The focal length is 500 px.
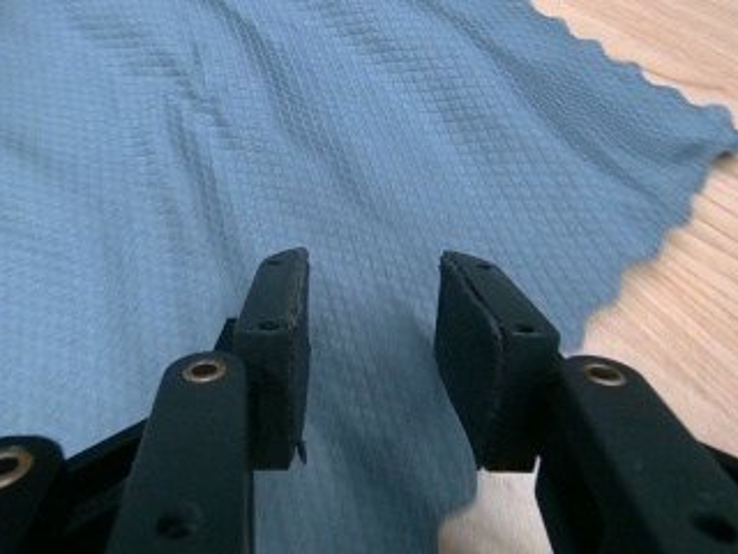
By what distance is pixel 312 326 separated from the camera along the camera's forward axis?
0.108 metres

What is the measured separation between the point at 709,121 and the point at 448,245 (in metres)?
0.093

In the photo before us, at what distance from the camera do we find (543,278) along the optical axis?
0.115m

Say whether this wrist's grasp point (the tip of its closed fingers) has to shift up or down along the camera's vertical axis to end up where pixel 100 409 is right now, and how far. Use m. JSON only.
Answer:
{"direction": "down", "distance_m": 0.019}

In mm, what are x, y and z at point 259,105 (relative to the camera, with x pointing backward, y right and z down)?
(-141, -31, -49)

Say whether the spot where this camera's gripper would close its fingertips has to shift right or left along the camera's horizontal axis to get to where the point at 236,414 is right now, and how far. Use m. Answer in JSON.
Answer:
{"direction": "left", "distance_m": 0.016}

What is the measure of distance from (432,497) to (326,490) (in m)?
0.021

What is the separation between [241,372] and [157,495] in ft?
0.069

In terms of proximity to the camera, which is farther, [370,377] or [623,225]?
[623,225]

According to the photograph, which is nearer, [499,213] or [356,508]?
[356,508]

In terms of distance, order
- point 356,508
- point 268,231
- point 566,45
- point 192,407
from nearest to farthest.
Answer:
1. point 192,407
2. point 356,508
3. point 268,231
4. point 566,45

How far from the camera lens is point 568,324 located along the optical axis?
0.373ft

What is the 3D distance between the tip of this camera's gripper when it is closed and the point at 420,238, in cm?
2.3

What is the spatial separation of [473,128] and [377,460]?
0.093 meters

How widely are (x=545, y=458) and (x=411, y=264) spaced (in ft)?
0.173

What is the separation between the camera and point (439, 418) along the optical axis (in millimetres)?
97

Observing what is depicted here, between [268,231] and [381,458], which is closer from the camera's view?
[381,458]

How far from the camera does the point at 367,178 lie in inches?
5.21

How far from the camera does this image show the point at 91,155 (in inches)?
5.09

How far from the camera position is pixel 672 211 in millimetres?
137

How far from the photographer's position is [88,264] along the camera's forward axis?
0.377 feet

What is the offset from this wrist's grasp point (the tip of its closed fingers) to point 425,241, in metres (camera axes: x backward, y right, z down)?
(-0.011, 0.013, -0.015)

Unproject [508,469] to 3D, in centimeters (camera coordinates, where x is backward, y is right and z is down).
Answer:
(-7.5, 2.0, 2.8)

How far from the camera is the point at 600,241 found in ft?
0.427

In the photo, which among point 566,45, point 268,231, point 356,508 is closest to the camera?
point 356,508

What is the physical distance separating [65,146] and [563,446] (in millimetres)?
137

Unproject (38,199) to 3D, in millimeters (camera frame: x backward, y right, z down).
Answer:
(-122, -85, -20)
